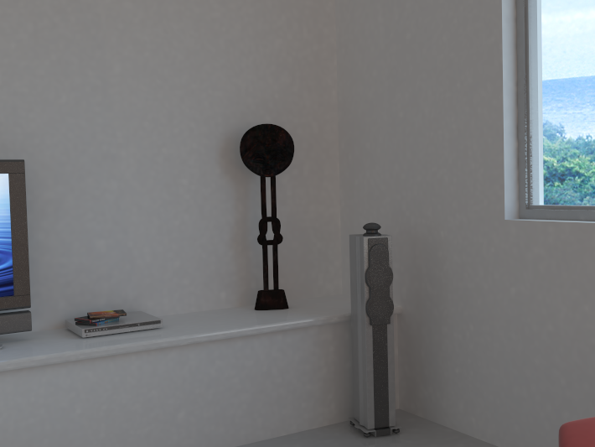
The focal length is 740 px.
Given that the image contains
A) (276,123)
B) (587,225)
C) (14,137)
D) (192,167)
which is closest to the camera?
(587,225)

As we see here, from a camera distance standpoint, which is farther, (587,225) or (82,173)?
(82,173)

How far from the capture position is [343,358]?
14.4 feet

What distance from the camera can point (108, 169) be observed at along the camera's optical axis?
4.24m

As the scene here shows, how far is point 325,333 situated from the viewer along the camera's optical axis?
4.32 meters

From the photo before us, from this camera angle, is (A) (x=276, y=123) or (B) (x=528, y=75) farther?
(A) (x=276, y=123)

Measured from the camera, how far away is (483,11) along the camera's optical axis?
12.6 feet

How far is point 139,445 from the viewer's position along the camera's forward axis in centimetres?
376

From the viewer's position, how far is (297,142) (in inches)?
192

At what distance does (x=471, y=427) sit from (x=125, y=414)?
1852mm

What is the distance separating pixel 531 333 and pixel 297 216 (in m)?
1.79

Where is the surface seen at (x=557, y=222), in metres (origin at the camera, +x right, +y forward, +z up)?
(1.23, 3.50, 0.00)

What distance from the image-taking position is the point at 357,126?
484 cm

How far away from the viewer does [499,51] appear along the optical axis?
3757mm

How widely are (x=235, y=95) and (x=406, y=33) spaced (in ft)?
3.66

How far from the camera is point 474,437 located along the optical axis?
405 cm

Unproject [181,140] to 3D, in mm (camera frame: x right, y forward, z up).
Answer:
(-694, 4462, 497)

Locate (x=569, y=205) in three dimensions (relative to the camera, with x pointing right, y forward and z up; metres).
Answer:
(1.32, 3.59, 0.09)

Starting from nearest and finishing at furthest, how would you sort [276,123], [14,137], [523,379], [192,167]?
[523,379]
[14,137]
[192,167]
[276,123]

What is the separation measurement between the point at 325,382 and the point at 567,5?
7.89 feet

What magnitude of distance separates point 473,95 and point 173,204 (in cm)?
184

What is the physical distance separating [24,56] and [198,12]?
1060 millimetres

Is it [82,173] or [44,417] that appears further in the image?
[82,173]
